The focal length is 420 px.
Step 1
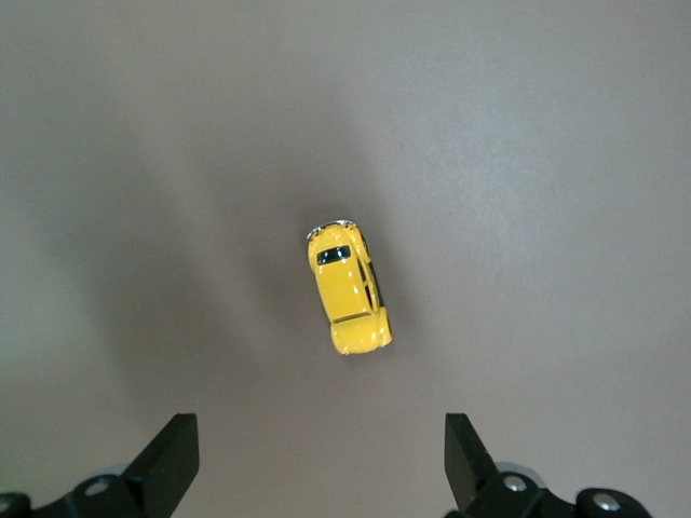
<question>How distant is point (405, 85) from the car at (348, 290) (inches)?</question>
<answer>6.2 inches</answer>
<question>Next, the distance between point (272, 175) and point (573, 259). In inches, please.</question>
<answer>9.6 inches</answer>
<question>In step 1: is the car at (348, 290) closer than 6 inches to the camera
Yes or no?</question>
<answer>No</answer>
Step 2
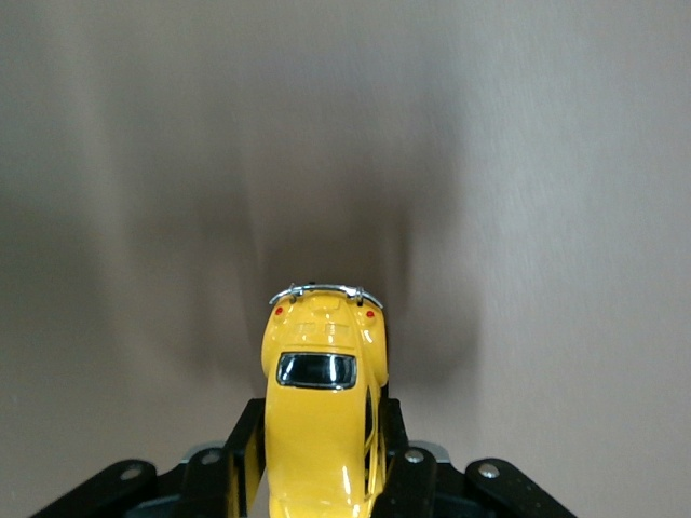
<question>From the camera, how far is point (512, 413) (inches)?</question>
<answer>6.5 inches</answer>
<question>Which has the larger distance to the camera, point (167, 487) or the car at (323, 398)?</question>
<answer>The car at (323, 398)</answer>
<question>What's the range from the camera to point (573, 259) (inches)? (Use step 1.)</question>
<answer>12.5 inches</answer>
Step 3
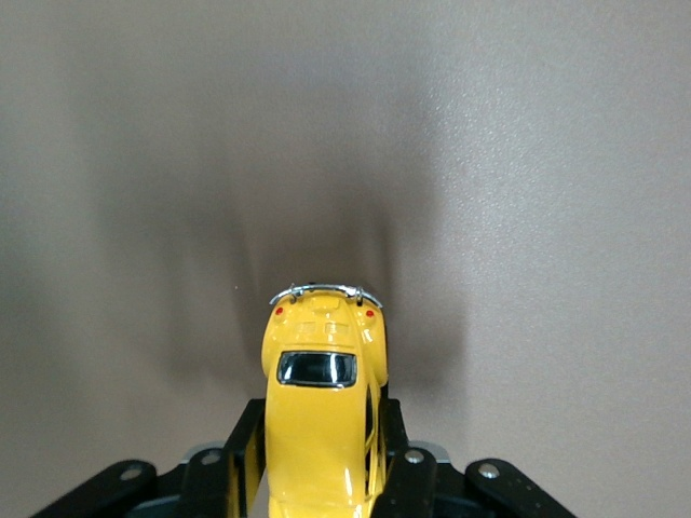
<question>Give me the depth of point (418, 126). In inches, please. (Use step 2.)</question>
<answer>5.6 inches</answer>
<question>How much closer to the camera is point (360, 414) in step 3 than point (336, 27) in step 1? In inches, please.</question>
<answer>6.9 inches</answer>
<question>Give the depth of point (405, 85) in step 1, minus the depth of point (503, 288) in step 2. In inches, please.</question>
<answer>6.2 inches</answer>
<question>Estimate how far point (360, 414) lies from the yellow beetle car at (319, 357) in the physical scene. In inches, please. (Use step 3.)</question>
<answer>0.9 inches</answer>
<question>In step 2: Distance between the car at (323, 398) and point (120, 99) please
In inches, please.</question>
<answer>5.1 inches</answer>
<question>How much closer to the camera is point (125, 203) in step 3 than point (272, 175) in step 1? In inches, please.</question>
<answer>7.0 inches</answer>
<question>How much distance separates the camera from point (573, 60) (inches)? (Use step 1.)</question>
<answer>11.5 inches</answer>
